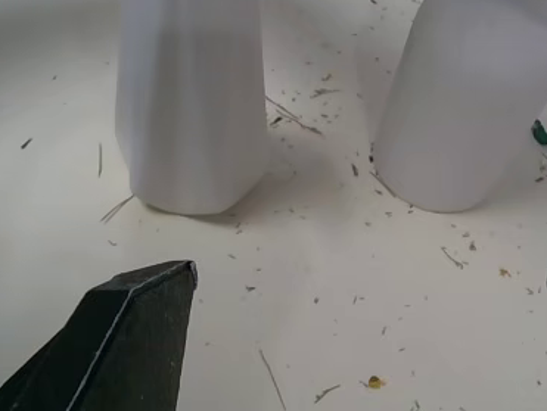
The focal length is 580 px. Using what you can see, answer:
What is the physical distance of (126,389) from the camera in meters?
0.072

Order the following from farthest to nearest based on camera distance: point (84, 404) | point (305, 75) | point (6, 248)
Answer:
point (305, 75), point (6, 248), point (84, 404)

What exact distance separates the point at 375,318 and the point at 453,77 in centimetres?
12.2

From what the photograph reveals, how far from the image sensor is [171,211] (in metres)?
0.304

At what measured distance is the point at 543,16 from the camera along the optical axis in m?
0.243

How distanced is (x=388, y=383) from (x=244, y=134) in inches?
5.26

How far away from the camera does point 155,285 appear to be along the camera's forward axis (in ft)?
0.281

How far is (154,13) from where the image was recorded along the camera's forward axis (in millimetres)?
225

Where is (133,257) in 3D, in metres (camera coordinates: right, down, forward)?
(-0.067, 0.025, 0.288)

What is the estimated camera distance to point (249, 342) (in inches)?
10.57

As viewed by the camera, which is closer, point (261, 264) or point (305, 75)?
point (261, 264)

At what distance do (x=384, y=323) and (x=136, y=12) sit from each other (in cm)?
17.8

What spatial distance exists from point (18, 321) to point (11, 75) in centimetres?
16.0

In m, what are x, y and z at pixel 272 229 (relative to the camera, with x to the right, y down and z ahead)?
(0.000, 0.012, 0.310)

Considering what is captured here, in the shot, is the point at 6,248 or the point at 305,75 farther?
the point at 305,75

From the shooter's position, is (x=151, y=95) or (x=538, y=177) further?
(x=538, y=177)

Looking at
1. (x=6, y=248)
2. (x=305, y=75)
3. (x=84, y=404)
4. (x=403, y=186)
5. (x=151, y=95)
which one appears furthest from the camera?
(x=305, y=75)

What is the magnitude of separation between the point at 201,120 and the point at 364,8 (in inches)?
9.42

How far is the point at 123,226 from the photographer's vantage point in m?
0.298

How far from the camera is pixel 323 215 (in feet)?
1.048

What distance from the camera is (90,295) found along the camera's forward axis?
0.078 m

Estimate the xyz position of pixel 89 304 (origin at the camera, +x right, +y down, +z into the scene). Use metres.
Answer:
(-0.023, 0.013, 0.077)

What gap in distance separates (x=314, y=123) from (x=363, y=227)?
0.081m
